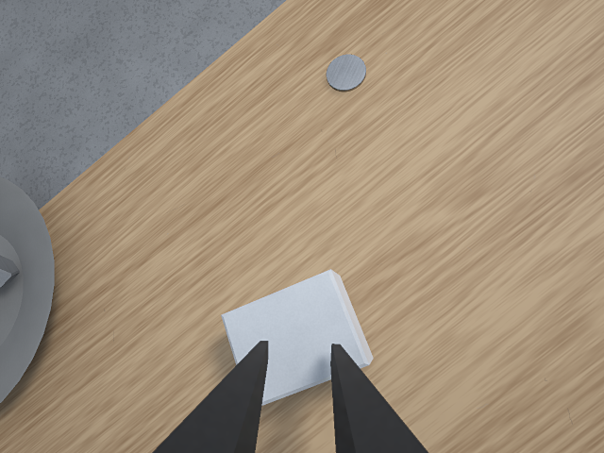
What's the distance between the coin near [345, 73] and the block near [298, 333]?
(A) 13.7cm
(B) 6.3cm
(A) 13.7cm

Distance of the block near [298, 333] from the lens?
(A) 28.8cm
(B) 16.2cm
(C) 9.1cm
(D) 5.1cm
(B) 16.2cm

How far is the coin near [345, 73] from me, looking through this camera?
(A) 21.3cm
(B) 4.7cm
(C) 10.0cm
(A) 21.3cm

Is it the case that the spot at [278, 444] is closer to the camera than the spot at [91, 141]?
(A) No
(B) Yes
(B) Yes

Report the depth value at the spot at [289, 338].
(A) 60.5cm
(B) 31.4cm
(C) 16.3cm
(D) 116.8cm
(C) 16.3cm

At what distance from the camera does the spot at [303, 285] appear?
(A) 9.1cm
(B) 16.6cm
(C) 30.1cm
(B) 16.6cm

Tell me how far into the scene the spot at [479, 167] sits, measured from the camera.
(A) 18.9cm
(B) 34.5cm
(A) 18.9cm

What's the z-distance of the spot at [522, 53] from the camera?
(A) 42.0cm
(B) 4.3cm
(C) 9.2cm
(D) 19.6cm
(D) 19.6cm

